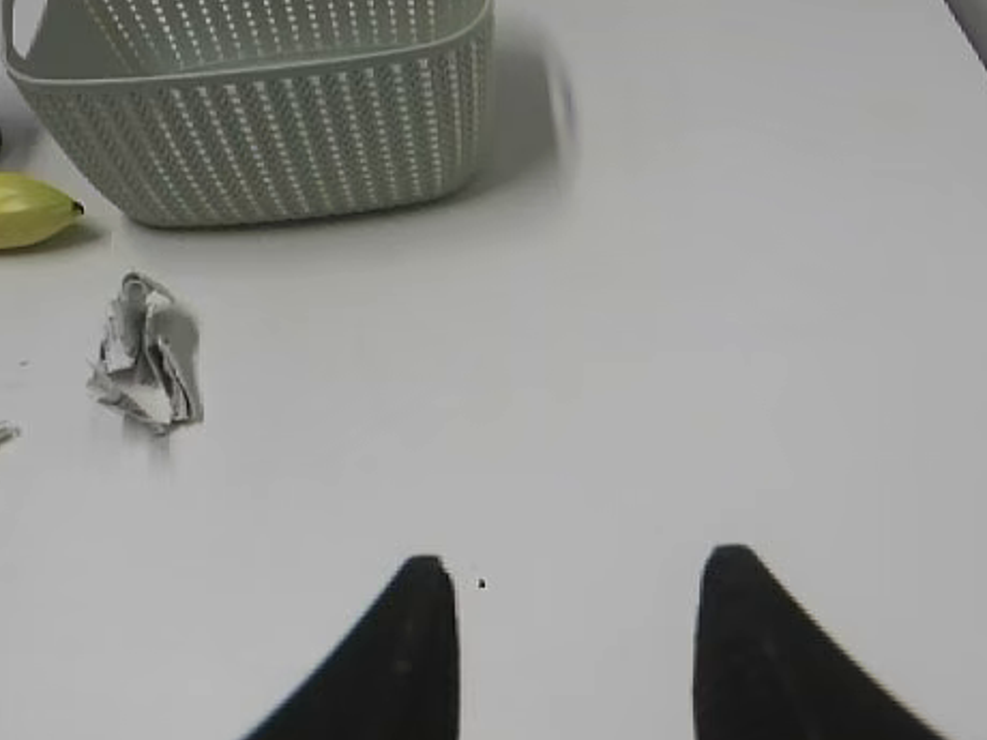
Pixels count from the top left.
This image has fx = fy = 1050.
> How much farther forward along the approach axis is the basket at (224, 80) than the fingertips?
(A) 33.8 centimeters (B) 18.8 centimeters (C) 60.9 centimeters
(A) 33.8 centimeters
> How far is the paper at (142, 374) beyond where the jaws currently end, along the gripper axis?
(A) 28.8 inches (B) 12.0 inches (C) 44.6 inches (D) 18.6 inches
(B) 12.0 inches
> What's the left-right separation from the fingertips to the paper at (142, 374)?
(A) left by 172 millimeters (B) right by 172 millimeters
(A) left by 172 millimeters
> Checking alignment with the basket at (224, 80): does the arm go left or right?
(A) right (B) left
(B) left
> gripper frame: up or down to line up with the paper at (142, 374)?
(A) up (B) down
(B) down
